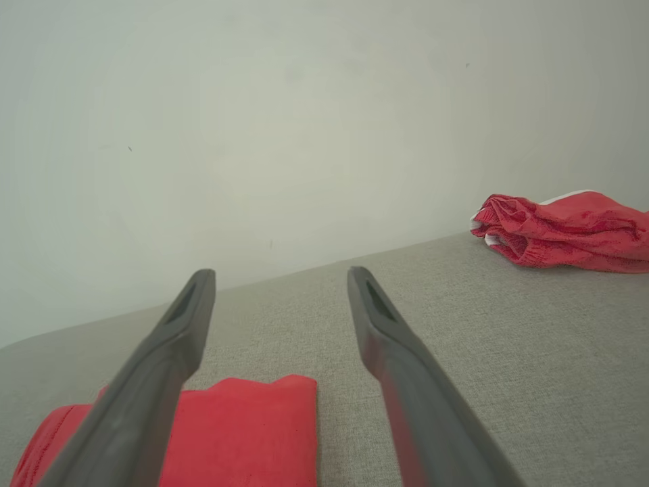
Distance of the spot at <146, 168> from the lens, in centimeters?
Roughly 59.7 cm.
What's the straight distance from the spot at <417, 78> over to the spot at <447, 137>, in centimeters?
Close to 10.8 cm.
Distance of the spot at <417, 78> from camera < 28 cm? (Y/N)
N
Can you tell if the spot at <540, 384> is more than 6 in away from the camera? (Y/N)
Y
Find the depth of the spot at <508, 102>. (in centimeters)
It's about 57.3 cm away.
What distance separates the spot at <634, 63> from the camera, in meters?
0.554 m from the camera.
